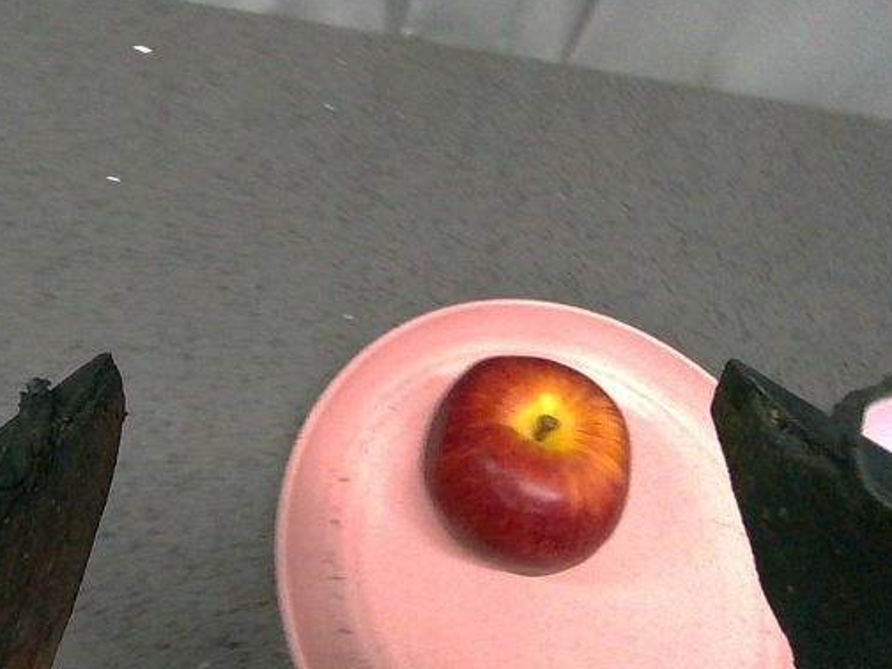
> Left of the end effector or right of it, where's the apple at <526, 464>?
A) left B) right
B)
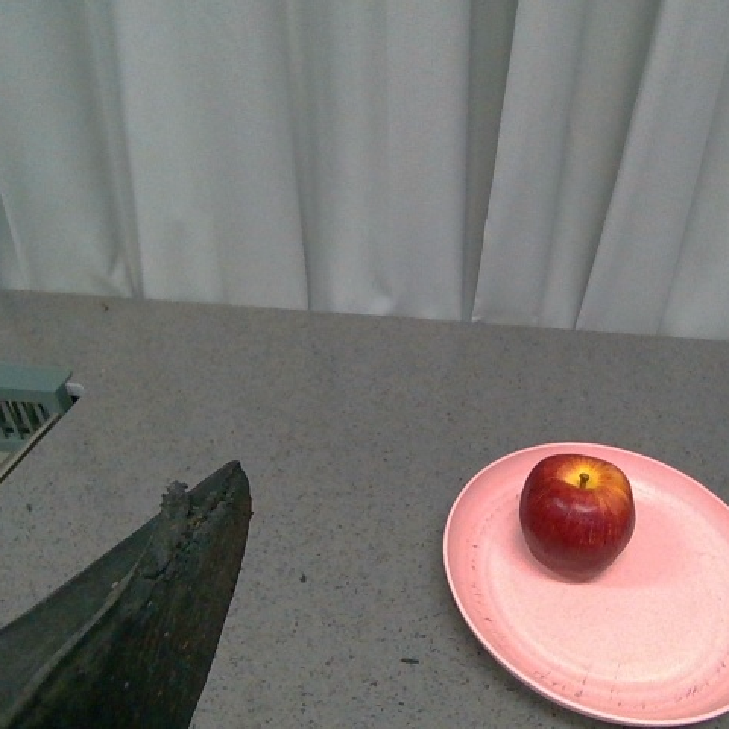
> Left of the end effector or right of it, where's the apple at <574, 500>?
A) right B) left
A)
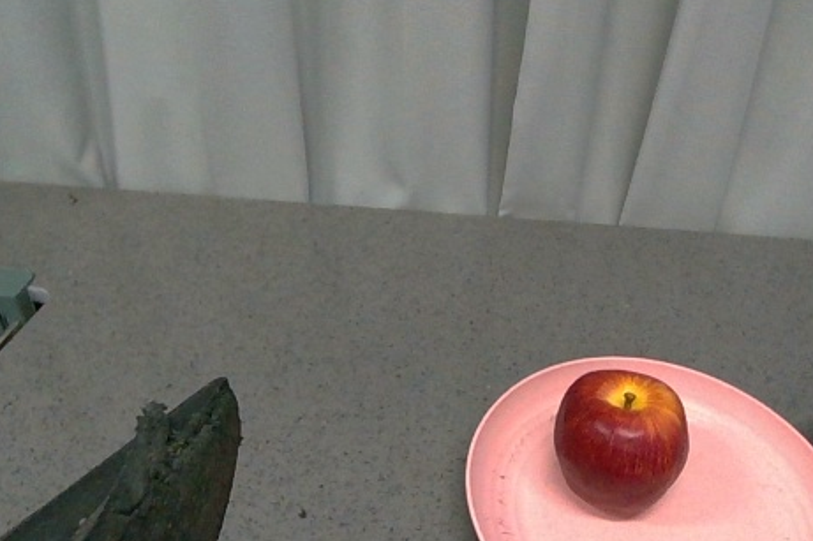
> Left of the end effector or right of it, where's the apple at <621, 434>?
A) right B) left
A)
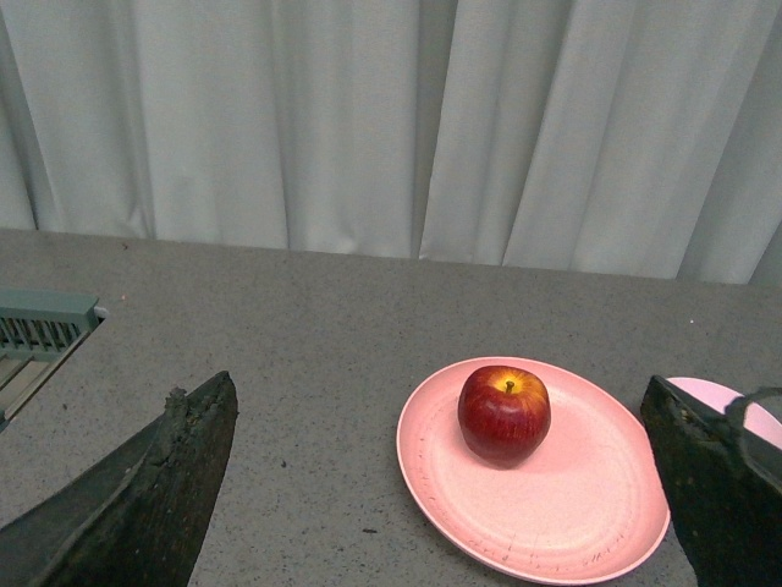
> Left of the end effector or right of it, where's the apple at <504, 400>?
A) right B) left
A)
